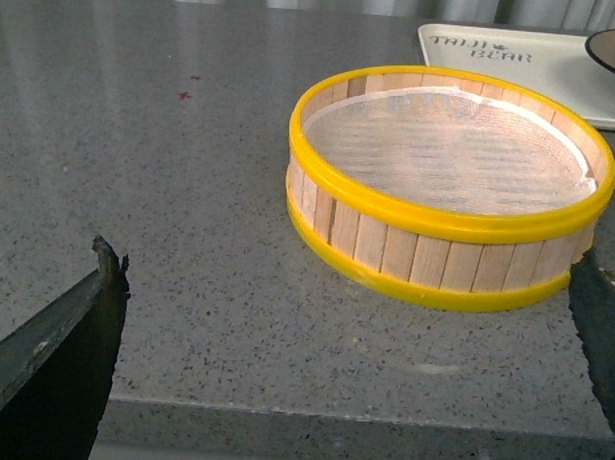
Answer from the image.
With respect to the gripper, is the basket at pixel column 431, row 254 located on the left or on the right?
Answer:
Right for the basket at pixel column 431, row 254.
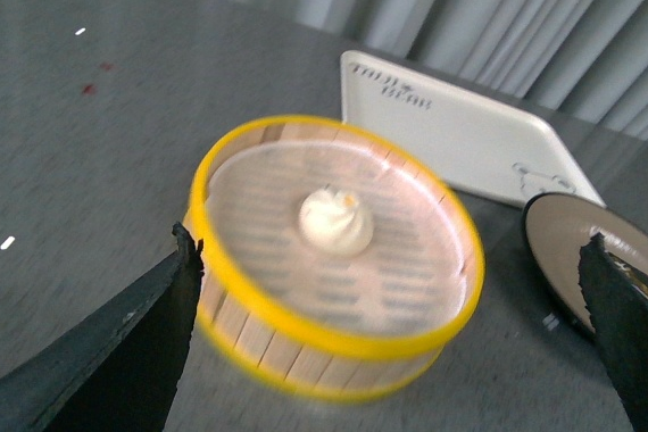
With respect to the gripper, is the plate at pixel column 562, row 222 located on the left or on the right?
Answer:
Right for the plate at pixel column 562, row 222.
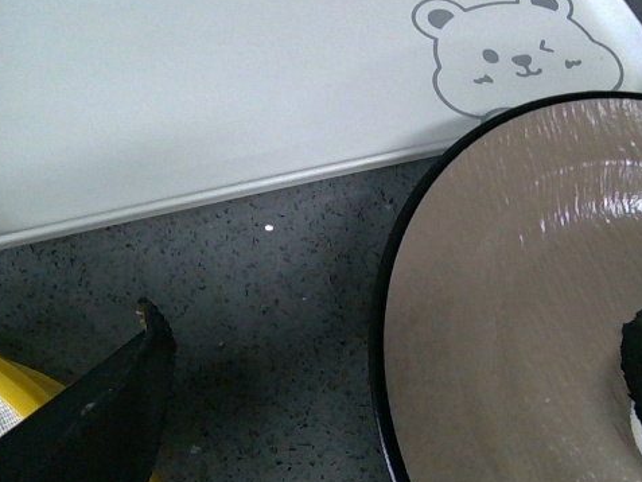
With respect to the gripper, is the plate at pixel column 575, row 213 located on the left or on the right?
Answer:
Right for the plate at pixel column 575, row 213.
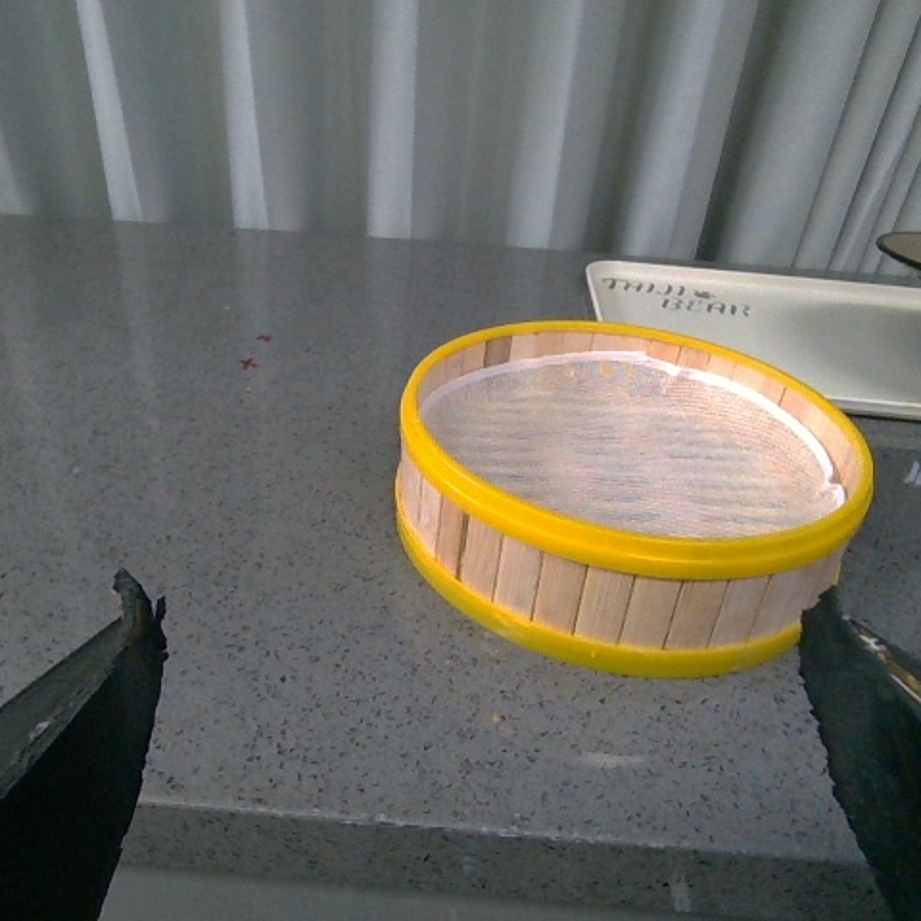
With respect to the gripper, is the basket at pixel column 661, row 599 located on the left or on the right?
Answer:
Right for the basket at pixel column 661, row 599.
